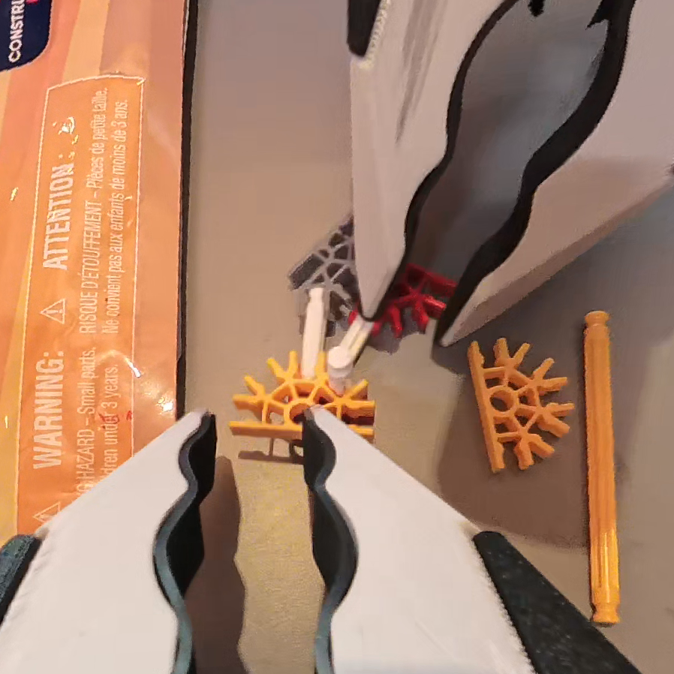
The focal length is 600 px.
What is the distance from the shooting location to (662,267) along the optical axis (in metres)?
0.20

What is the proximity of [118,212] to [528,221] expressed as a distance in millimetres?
114

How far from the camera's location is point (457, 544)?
91 millimetres

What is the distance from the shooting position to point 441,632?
0.240 ft

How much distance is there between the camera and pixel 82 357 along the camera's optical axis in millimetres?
166

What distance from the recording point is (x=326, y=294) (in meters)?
0.19

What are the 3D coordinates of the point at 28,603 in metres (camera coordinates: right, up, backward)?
(-0.042, -0.036, -0.071)

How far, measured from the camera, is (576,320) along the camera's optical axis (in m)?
0.19

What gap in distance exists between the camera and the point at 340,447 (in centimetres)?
11.5

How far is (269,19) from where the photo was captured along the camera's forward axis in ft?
0.80

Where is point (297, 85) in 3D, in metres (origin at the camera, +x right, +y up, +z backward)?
(-0.016, 0.080, -0.231)

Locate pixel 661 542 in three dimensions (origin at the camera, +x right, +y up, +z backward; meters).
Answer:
(0.085, -0.056, -0.163)

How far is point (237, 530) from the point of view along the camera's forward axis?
0.522 feet
